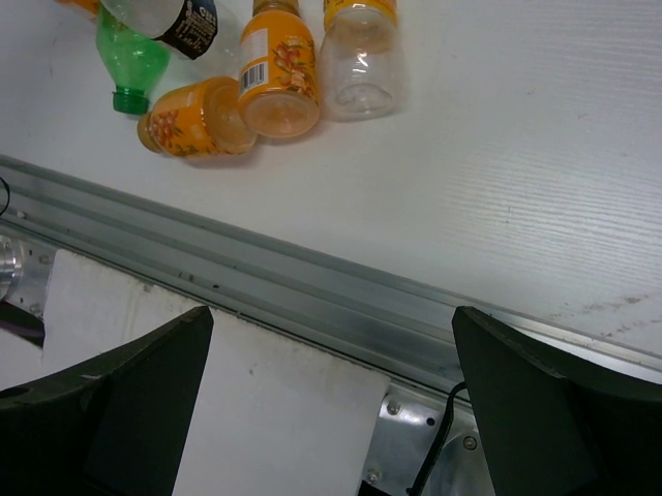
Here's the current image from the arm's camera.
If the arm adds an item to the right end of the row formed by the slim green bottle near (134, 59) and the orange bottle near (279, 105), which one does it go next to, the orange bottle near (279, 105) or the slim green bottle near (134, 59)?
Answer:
the orange bottle
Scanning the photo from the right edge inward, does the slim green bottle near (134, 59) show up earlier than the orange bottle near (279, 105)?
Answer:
no
